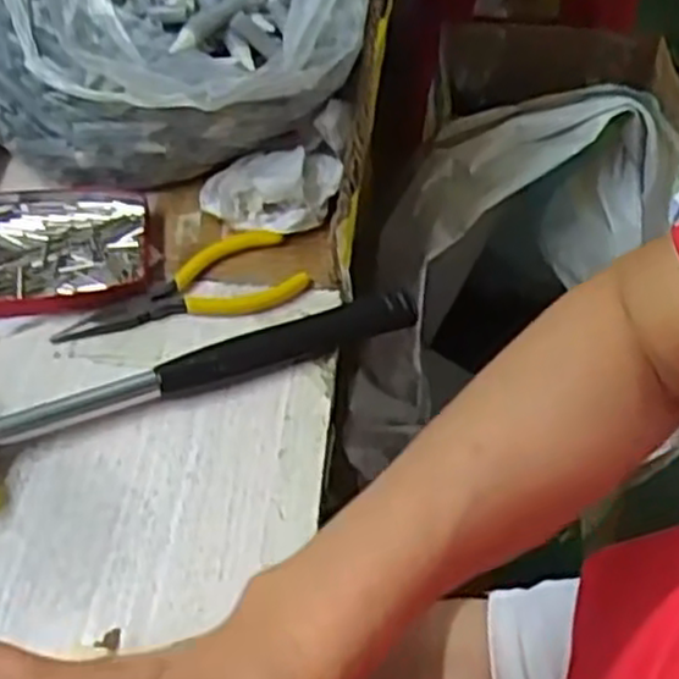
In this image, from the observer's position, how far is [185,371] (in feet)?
1.36

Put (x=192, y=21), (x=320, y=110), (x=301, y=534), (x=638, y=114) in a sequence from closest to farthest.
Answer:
(x=301, y=534) < (x=192, y=21) < (x=320, y=110) < (x=638, y=114)

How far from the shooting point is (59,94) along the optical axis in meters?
0.45

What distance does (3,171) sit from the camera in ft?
1.69

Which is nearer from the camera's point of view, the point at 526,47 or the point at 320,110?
the point at 320,110

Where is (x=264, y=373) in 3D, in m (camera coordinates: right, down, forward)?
(-0.036, 0.016, 0.427)

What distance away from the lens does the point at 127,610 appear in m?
0.35

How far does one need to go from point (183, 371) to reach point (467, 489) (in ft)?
0.53

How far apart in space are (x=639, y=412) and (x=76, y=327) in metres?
0.27

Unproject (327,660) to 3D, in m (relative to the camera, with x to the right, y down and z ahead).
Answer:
(-0.004, 0.097, 0.278)

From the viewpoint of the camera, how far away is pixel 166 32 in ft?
1.39

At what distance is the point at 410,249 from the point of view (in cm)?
67.9

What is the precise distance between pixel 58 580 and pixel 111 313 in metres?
0.14

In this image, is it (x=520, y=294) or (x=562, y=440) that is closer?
(x=562, y=440)

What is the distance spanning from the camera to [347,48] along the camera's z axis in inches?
17.33

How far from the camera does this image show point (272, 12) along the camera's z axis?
1.466 ft

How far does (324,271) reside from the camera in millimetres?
476

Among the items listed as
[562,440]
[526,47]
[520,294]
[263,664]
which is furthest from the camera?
[526,47]

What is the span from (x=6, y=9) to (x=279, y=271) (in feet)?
0.64

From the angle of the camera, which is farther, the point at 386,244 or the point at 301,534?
the point at 386,244

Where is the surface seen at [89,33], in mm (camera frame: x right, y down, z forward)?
(-122, -149, 427)

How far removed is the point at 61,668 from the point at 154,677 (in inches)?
1.20

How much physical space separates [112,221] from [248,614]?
0.871 feet
